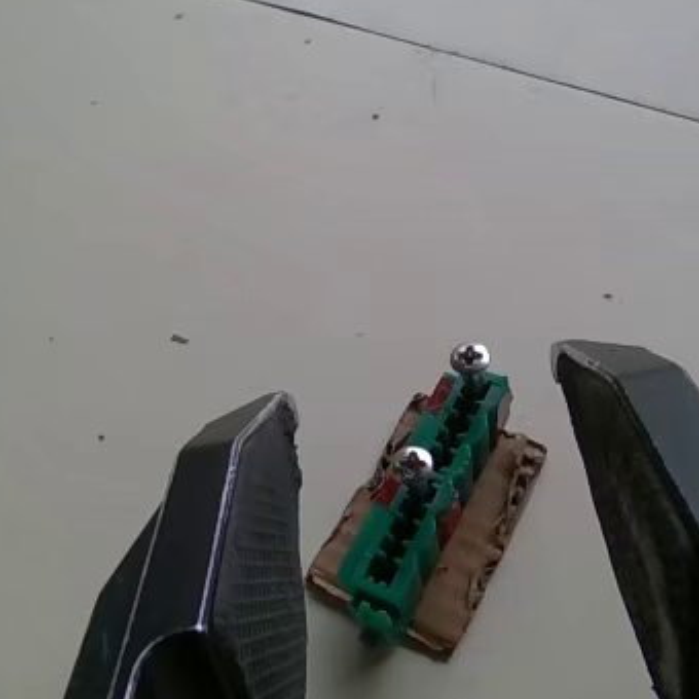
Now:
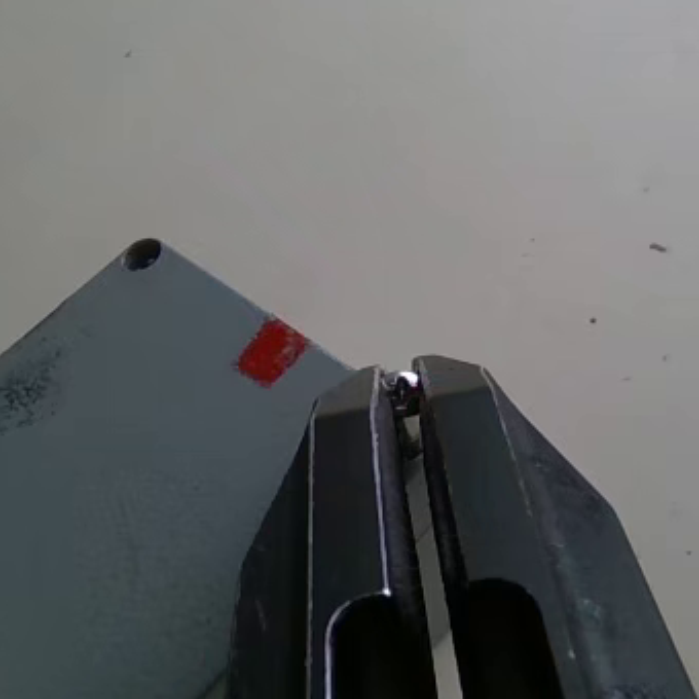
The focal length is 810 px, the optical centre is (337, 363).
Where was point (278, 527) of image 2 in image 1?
on the gripper
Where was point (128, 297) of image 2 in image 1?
moved
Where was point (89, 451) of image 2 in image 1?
out of view
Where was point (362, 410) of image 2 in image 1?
on the gripper
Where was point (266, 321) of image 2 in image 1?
moved
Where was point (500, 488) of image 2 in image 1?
on the gripper
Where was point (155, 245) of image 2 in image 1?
moved
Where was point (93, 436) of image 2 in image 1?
out of view
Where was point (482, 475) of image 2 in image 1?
on the gripper
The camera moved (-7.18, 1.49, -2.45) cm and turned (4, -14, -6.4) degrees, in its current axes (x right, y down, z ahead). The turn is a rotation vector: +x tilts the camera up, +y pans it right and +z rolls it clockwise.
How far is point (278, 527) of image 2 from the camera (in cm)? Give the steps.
Match in image 1: it moves with the camera, so can't triangulate
Depth ≈ 9.0 cm
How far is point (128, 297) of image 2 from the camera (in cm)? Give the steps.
Match in image 1: it moved, so can't triangulate
Depth ≈ 14.0 cm
